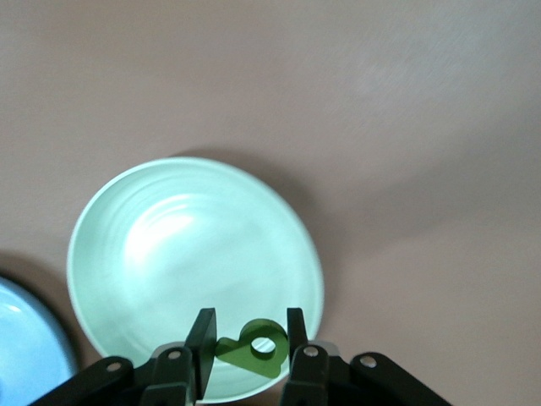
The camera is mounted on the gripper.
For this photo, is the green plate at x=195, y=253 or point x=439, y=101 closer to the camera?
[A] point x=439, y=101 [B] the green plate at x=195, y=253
[A] point x=439, y=101
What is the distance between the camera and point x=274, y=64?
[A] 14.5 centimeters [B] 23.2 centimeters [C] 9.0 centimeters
[B] 23.2 centimeters
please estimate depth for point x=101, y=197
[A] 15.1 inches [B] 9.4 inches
[B] 9.4 inches
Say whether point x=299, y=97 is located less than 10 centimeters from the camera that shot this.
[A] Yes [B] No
[B] No
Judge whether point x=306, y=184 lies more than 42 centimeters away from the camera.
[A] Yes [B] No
[B] No
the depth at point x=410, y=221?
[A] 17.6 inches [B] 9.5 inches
[B] 9.5 inches
